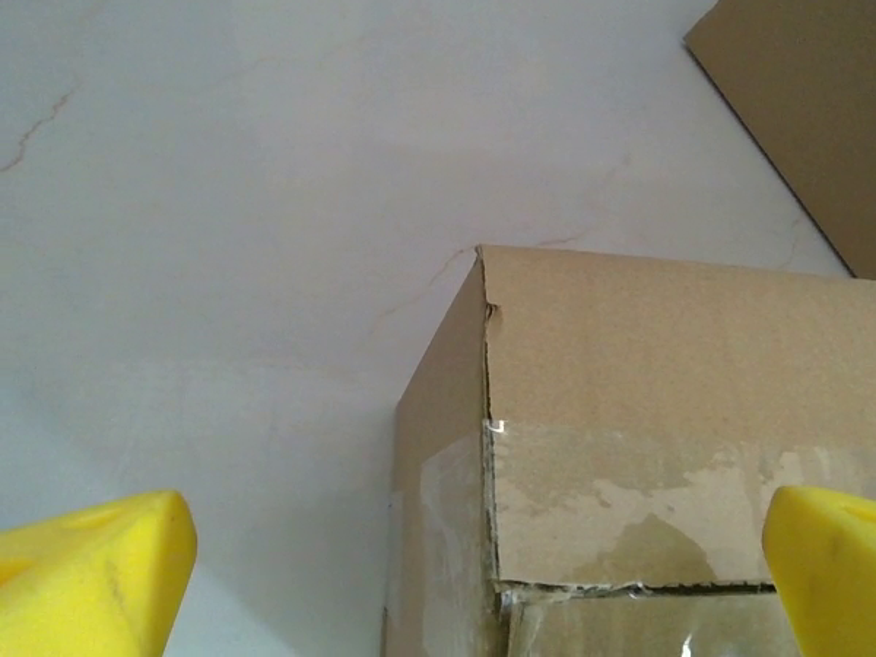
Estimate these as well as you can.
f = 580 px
(1) How far is the fingertip position from the box seen at x=608, y=412, in inches?
Solution: About 1.4 inches.
